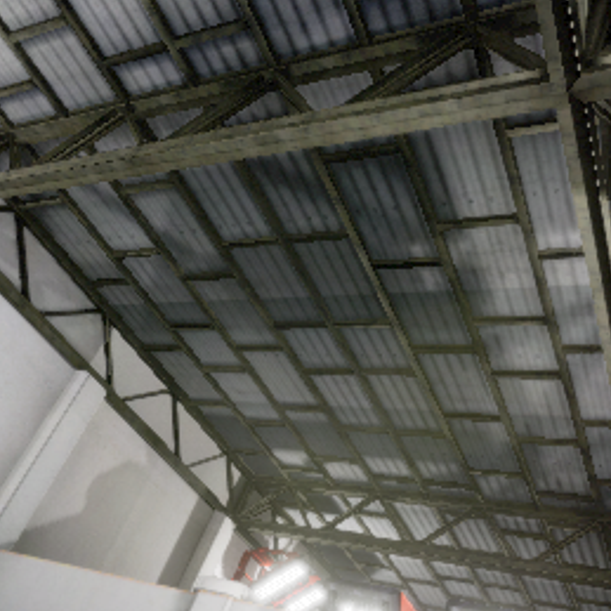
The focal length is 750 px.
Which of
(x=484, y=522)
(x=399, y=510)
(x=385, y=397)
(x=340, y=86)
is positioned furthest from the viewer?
(x=399, y=510)

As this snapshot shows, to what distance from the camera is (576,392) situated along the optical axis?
917cm

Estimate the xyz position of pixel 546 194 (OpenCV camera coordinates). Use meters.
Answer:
(2.27, -0.97, 7.35)

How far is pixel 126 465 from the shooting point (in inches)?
465

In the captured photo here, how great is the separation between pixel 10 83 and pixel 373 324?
489 cm

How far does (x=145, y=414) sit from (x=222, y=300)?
115 inches

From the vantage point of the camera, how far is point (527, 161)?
23.6 feet

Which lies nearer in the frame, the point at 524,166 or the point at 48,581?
the point at 524,166

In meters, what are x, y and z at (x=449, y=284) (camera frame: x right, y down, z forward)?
(1.64, -0.17, 8.69)

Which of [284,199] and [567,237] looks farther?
[284,199]

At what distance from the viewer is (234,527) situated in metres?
13.6

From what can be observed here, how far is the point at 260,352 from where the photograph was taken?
1119 centimetres

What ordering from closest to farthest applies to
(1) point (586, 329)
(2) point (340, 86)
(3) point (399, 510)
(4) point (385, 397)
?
(2) point (340, 86) → (1) point (586, 329) → (4) point (385, 397) → (3) point (399, 510)

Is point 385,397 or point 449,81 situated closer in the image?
point 449,81

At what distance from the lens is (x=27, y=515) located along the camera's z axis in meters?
9.98

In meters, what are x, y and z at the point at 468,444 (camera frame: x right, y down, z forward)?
(2.42, 2.10, 10.91)

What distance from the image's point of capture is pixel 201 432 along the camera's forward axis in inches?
528

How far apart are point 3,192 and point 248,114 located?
278 cm

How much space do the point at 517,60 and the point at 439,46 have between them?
0.82m

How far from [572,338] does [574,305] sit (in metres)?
0.54

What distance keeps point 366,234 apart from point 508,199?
1.68m

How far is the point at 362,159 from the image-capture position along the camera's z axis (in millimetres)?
7814

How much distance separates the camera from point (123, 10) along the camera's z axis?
7778 mm
